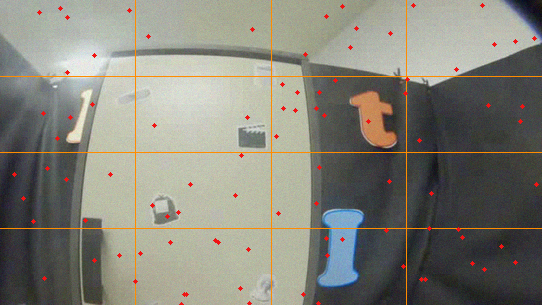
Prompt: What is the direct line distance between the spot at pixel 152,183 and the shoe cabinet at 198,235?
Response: From the spot at pixel 152,183 to the shoe cabinet at 198,235 it is 10.8 cm.

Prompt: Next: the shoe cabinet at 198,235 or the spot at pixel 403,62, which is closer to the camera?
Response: Of the spot at pixel 403,62 and the shoe cabinet at 198,235, the one nearer the lens is the shoe cabinet at 198,235.

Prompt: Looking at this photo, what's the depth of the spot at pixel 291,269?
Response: The spot at pixel 291,269 has a depth from the camera of 34.6 cm.

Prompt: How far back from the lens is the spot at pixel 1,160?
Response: Looking through the camera, the spot at pixel 1,160 is about 62.3 cm away.

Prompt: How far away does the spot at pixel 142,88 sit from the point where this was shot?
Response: The image puts the spot at pixel 142,88 at a depth of 39.2 cm.

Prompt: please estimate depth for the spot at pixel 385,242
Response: In camera coordinates, the spot at pixel 385,242 has a depth of 77.3 cm.

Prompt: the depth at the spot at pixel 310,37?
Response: In camera coordinates, the spot at pixel 310,37 has a depth of 185.6 cm.

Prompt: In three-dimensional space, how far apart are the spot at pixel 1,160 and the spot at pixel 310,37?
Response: The estimated distance from the spot at pixel 310,37 to the spot at pixel 1,160 is 205.1 cm.

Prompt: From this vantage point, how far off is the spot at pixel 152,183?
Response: The range from the camera to the spot at pixel 152,183 is 34.5 cm.

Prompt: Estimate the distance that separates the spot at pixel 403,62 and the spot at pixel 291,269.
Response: A straight line from the spot at pixel 403,62 to the spot at pixel 291,269 would be 125.3 cm long.

